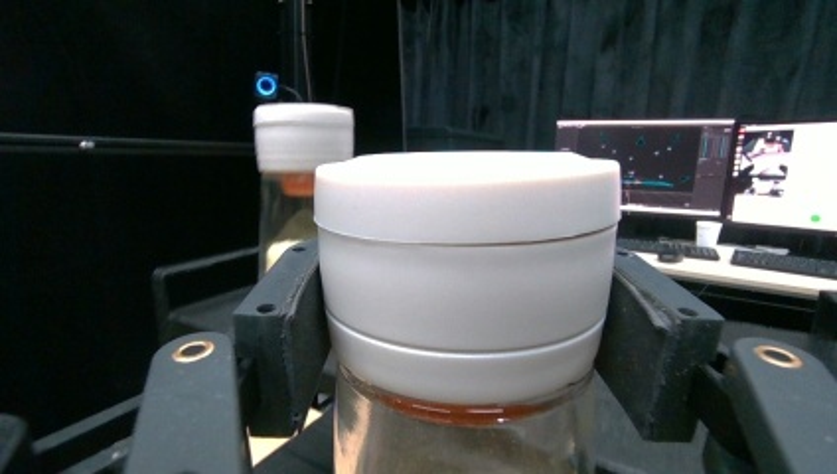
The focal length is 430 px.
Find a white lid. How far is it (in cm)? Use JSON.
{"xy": [303, 131], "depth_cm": 23.7}
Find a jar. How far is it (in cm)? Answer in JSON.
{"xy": [474, 330], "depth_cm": 6.7}
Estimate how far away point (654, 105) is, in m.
1.856
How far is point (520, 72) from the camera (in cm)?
217.3
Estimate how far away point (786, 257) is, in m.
1.405
